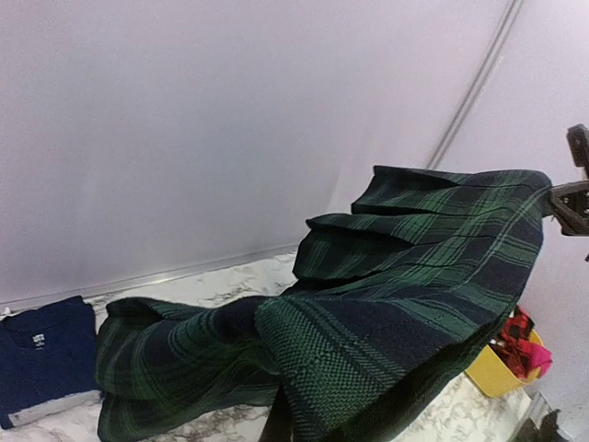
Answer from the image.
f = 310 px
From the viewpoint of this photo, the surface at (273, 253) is 75.1 cm away.
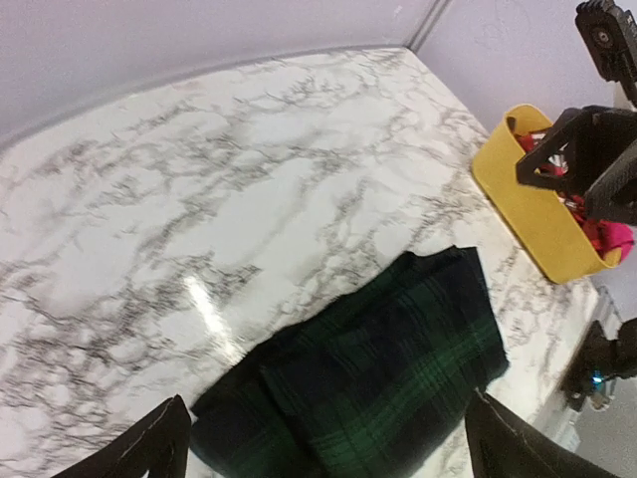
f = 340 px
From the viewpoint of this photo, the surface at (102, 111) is 37.3 cm away.
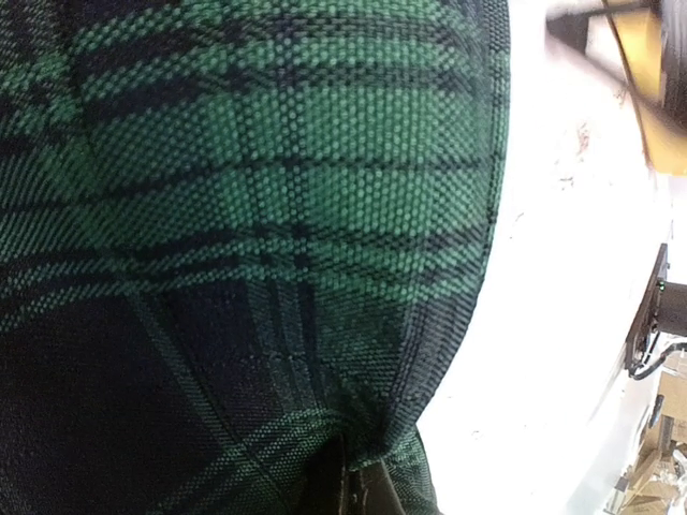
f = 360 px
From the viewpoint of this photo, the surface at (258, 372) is 8.3 cm away.
